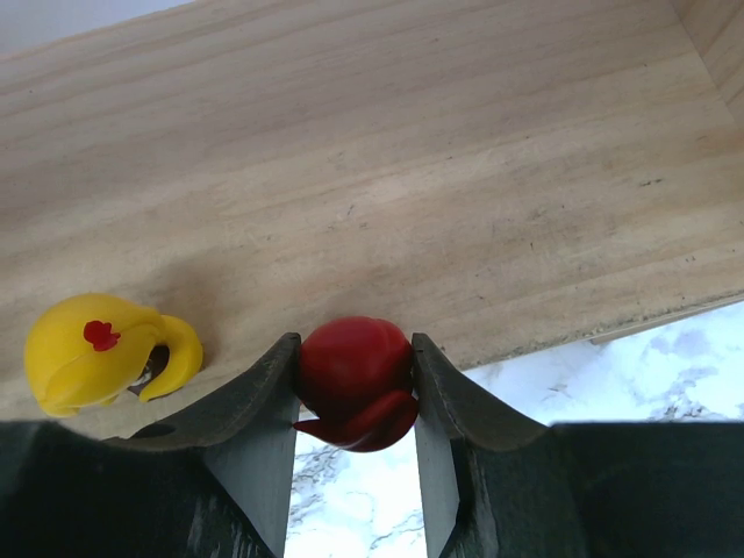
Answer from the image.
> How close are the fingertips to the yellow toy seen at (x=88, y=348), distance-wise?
around 76 millimeters
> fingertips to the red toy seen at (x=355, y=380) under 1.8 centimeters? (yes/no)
no
